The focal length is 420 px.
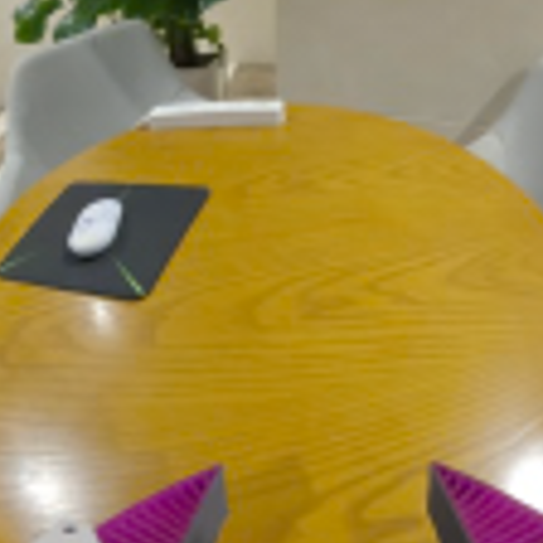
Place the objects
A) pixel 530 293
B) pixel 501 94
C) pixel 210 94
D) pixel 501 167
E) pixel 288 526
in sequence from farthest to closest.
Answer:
pixel 210 94
pixel 501 94
pixel 501 167
pixel 530 293
pixel 288 526

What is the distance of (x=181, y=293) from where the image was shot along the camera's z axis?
0.42 metres

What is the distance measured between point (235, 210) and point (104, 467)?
330mm

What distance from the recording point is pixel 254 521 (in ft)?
0.85

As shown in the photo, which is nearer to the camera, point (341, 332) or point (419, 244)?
point (341, 332)

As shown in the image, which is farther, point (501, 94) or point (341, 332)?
point (501, 94)

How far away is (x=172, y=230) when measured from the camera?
19.44 inches

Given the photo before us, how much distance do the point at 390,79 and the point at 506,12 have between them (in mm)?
408

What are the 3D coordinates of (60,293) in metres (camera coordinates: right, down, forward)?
(-0.239, 0.019, 0.435)

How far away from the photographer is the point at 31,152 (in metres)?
1.08

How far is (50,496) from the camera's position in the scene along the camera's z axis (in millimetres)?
272

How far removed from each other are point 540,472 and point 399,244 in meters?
0.28

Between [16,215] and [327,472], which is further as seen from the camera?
[16,215]

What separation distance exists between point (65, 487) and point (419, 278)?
386 millimetres

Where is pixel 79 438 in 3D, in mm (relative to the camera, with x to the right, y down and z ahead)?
(-166, 134, 311)

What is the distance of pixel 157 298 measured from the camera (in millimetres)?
419

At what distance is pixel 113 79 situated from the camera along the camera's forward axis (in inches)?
45.80

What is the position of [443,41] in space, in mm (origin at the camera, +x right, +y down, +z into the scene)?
(440, -647, 968)

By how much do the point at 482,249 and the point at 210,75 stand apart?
1.81 meters

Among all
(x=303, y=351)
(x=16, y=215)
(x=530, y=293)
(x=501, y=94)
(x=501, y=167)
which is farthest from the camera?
(x=501, y=94)

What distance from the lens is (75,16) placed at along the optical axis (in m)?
1.19

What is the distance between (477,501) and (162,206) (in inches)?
19.53

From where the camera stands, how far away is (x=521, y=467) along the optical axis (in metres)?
0.26
